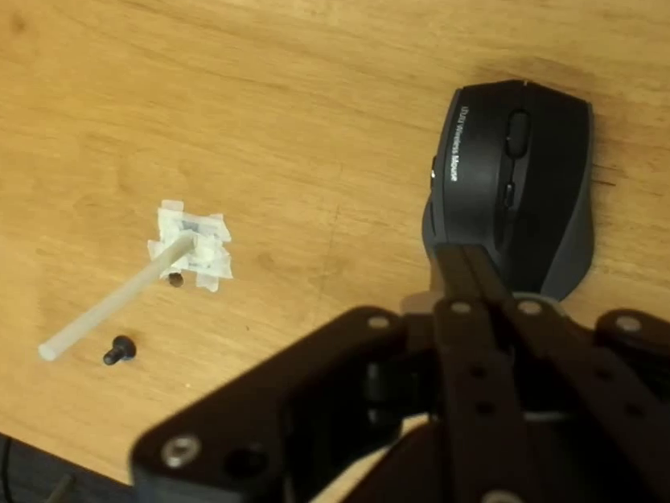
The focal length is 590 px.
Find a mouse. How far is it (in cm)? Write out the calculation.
Location: (515, 181)
Opposite edges: (432, 172), (591, 200)
Span in the image = √((591 − 432)² + (200 − 172)²) = 161 px
Physical span ≈ 6.3 cm
Distance = focal length × physical span ÷ span in the image = 590 × 6.3 ÷ 161 = 23.1 cm
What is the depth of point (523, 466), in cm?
7.4
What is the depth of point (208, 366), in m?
0.335
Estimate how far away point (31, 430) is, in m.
0.389
